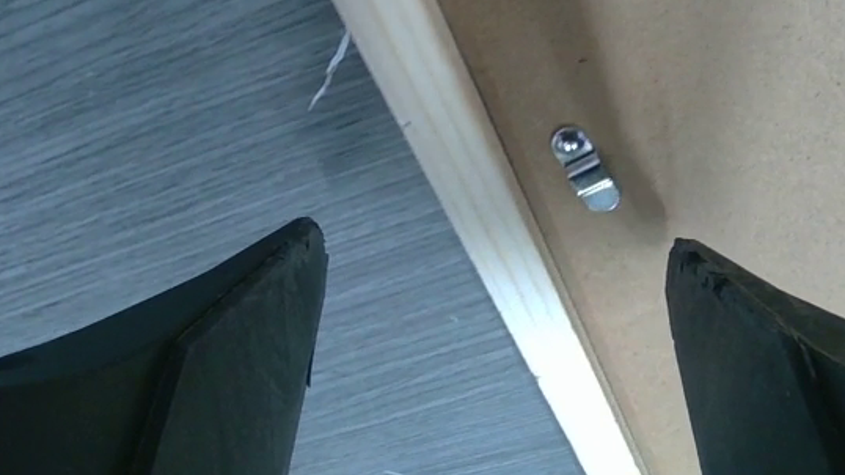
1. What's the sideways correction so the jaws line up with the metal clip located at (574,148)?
My estimate is 1.7 cm right.
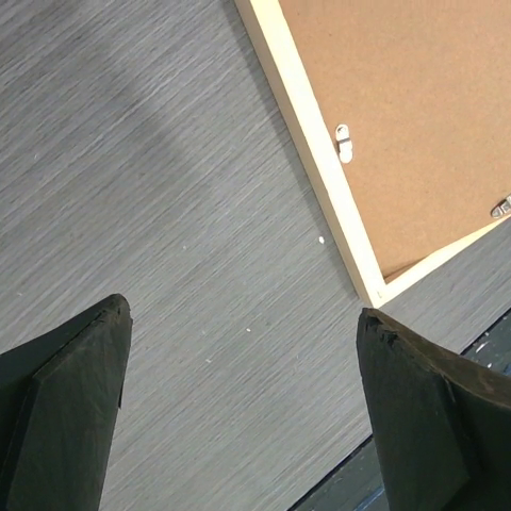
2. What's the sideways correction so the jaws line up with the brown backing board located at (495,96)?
My estimate is 17.4 cm right.
